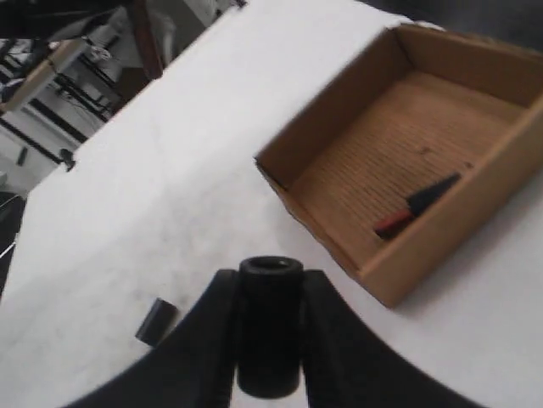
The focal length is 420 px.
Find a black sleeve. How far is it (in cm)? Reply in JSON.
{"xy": [270, 326], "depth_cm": 10.5}
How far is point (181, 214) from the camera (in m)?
0.436
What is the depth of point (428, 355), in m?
0.219
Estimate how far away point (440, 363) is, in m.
0.214
